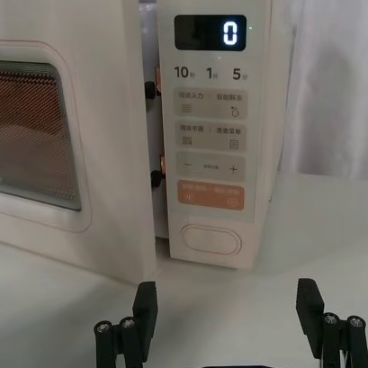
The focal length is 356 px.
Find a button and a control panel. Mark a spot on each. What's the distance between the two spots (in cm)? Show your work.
Button: at (210, 239), depth ≈ 32.3 cm
Control panel: at (212, 117), depth ≈ 27.6 cm
Offset across the image ≈ 10.4 cm
Depth offset = 32.3 - 27.6 = 4.7 cm
Straight-line distance = sqrt(offset across the image^2 + depth offset^2) = sqrt(10.4^2 + 4.7^2) = 11.4 cm
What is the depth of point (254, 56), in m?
0.25
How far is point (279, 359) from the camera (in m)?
0.26
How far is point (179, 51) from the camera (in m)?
0.26
